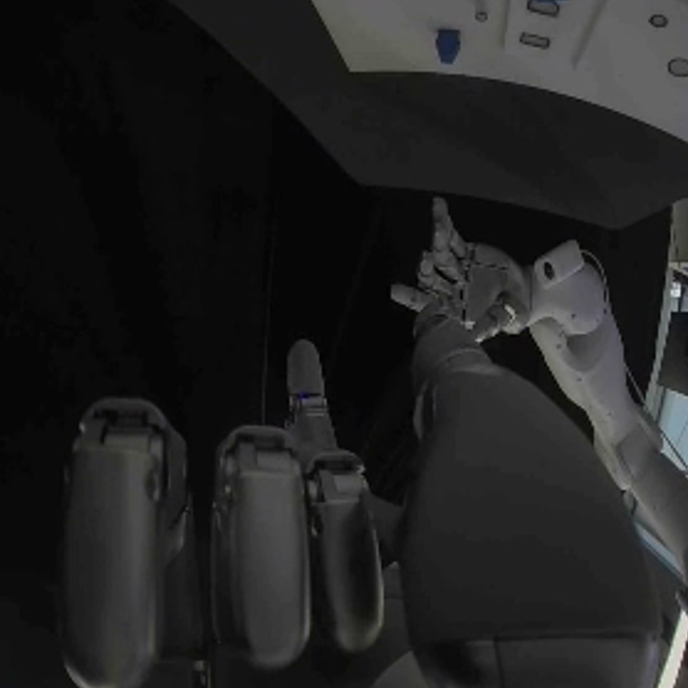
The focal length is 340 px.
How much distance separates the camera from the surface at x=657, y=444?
422 mm
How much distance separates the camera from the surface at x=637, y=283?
1046 mm
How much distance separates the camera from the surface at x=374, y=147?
532 mm
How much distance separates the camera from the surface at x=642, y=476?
417 mm
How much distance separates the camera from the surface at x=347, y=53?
301 mm
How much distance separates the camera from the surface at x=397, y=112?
413 mm
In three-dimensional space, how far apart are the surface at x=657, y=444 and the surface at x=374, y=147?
664 mm
